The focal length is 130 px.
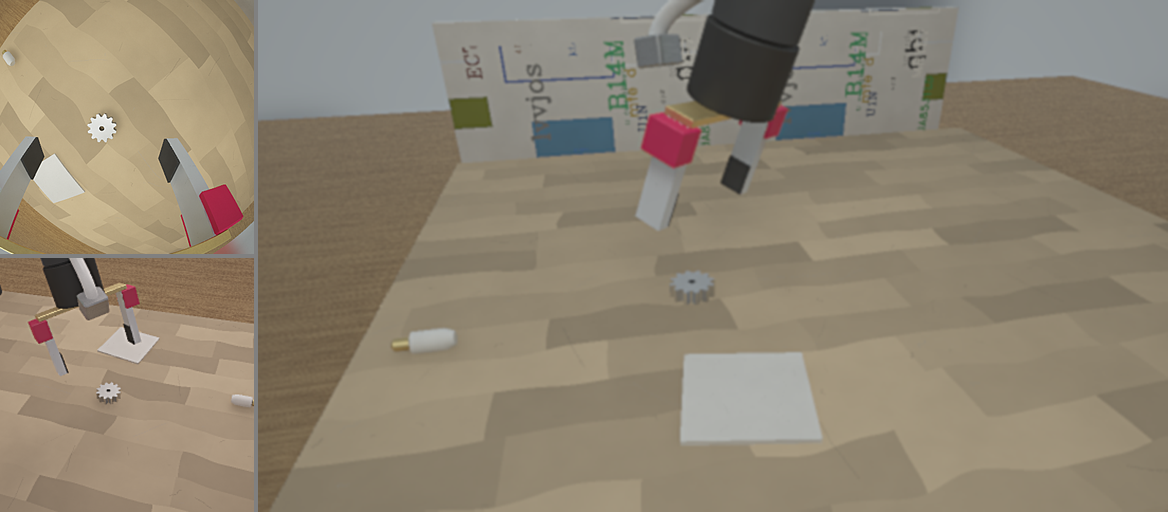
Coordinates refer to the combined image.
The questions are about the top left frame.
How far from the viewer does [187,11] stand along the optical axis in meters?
0.151

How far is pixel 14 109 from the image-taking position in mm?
171

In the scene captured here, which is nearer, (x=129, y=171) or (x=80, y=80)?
(x=80, y=80)

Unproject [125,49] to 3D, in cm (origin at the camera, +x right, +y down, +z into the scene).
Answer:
(0.1, -10.8, 16.4)

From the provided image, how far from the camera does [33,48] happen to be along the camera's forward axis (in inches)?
5.95

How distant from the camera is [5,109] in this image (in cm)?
16.9

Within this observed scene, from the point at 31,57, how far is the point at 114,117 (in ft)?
0.553

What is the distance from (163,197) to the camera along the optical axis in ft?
0.723

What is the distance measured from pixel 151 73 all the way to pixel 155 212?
25.5cm

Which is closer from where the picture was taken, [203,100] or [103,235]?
[203,100]

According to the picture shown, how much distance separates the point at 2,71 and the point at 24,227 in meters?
2.687

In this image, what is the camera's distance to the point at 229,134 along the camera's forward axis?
20.1 cm

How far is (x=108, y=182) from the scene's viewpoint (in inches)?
8.14

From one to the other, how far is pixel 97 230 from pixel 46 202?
0.133 m

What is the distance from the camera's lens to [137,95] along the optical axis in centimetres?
17.9

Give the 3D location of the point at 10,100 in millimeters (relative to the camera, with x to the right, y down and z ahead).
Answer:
(-205, -46, 167)
